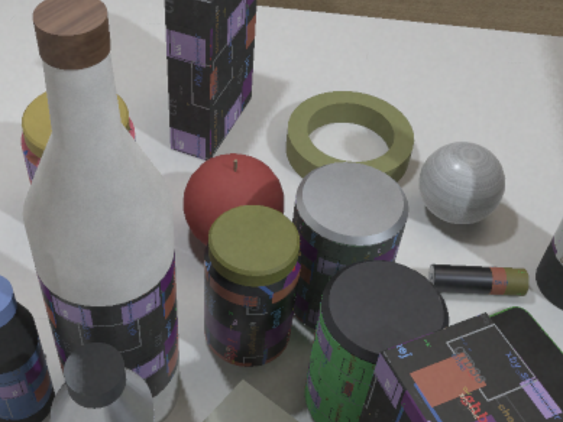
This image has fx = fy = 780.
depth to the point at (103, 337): 414 mm.
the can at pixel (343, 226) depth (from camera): 495 mm.
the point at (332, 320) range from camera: 448 mm.
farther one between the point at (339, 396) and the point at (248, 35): The point at (248, 35).
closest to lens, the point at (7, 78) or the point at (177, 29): The point at (177, 29).
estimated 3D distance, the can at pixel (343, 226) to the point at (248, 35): 245 mm.
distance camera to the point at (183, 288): 587 mm.
